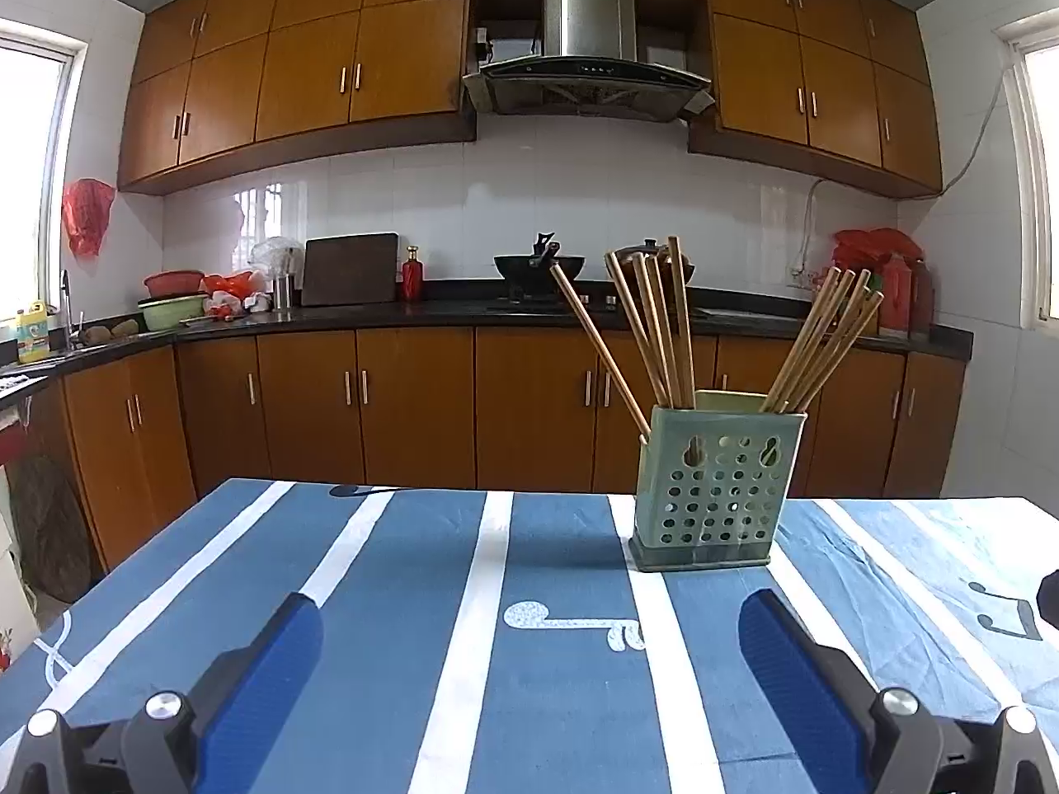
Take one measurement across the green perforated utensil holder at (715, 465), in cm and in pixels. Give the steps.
True span ~ 15.2 cm
Opposite edges: (707, 568), (729, 392)
Span in the image = sqrt((729 - 707)**2 + (568 - 392)**2) = 177 px
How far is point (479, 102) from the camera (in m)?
1.563
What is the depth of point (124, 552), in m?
1.223
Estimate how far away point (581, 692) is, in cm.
27.6
